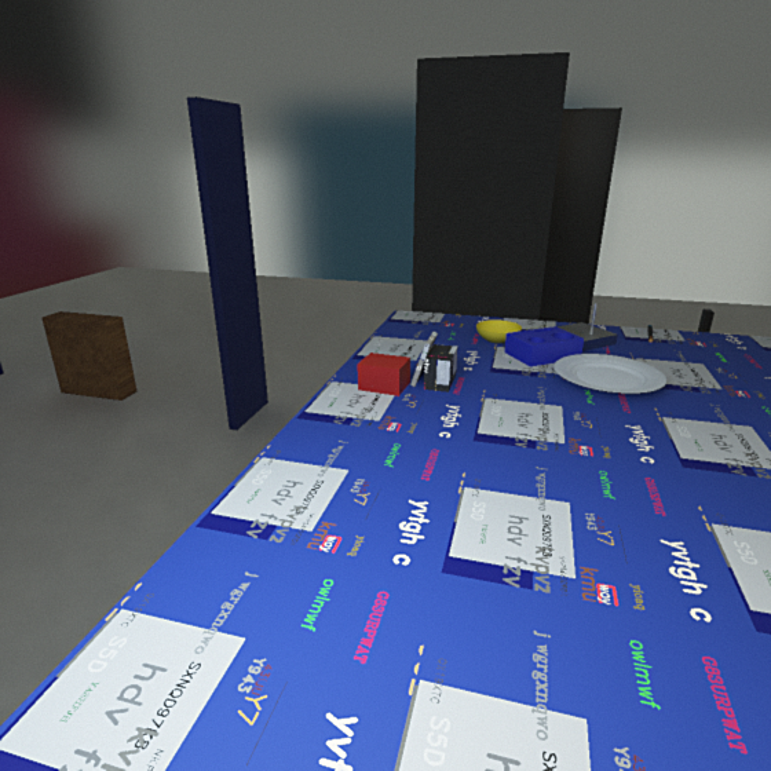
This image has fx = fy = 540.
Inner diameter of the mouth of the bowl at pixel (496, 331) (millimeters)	87
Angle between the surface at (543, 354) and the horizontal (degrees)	90
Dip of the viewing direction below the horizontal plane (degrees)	23
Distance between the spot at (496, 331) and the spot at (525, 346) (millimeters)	167
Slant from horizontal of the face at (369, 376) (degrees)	90
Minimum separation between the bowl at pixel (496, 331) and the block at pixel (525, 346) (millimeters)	26
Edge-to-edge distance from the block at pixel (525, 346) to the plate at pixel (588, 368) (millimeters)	10
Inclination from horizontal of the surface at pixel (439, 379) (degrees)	90
